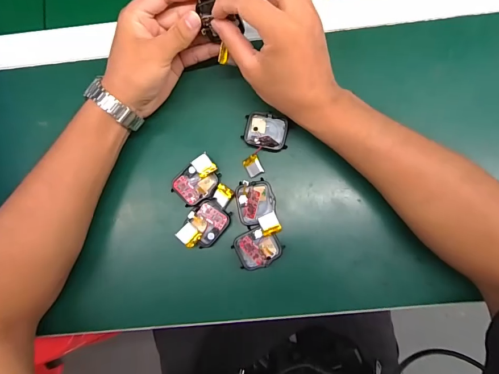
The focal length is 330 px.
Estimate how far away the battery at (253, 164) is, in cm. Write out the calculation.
Endpoints: (249, 155), (259, 175)
True size ~ 2.3 cm
Apparent size = sqrt((259 - 249)**2 + (175 - 155)**2) = 22 px
Depth = focal length * true size / apparent size = 330 * 2.3 / 22 = 34.5 cm
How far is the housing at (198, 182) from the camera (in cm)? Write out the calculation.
Endpoints: (181, 198), (215, 164)
True size ~ 5.1 cm
Apparent size = sqrt((215 - 181)**2 + (198 - 164)**2) = 48 px
Depth = focal length * true size / apparent size = 330 * 5.1 / 48 = 35.1 cm
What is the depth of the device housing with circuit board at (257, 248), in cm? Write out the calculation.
Endpoints: (238, 257), (278, 238)
True size ~ 4.5 cm
Apparent size = sqrt((278 - 238)**2 + (257 - 238)**2) = 44 px
Depth = focal length * true size / apparent size = 330 * 4.5 / 44 = 33.8 cm
